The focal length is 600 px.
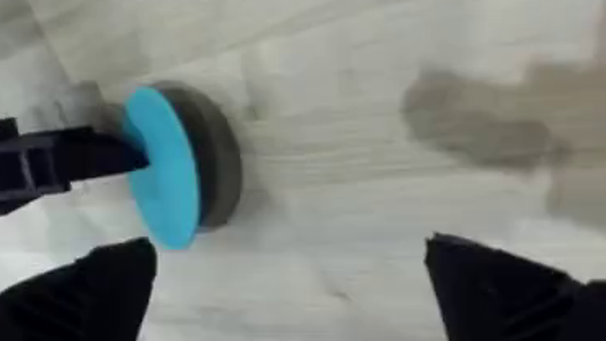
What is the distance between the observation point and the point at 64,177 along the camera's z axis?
1.276ft

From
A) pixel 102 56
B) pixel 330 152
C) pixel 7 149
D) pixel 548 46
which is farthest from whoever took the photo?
pixel 102 56

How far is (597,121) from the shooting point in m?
0.273

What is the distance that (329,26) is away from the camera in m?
0.334

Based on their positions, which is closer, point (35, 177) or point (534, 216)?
point (534, 216)

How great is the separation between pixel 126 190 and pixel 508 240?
30.0 cm

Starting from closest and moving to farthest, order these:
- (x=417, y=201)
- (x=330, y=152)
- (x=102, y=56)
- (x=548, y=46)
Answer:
1. (x=548, y=46)
2. (x=417, y=201)
3. (x=330, y=152)
4. (x=102, y=56)

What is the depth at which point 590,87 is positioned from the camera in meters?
0.271

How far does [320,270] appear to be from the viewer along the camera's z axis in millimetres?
388

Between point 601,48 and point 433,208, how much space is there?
114 millimetres

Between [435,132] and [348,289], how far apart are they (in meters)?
0.122

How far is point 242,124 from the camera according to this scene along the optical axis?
38.9 cm

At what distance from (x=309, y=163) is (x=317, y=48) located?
0.070 m

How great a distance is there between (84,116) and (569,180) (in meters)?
0.361

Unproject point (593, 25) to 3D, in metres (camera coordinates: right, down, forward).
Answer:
(0.124, -0.062, 0.263)

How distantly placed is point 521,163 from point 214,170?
0.675 feet

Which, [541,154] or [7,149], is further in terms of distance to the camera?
[7,149]

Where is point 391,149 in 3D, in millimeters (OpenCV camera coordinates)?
(49, -12, 334)

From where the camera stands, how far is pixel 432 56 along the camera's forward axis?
1.007 ft

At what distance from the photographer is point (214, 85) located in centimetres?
39.2

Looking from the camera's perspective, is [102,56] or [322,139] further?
[102,56]

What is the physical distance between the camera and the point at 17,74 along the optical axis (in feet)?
1.685

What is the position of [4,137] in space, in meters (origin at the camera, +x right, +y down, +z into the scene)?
(-0.208, -0.023, 0.411)
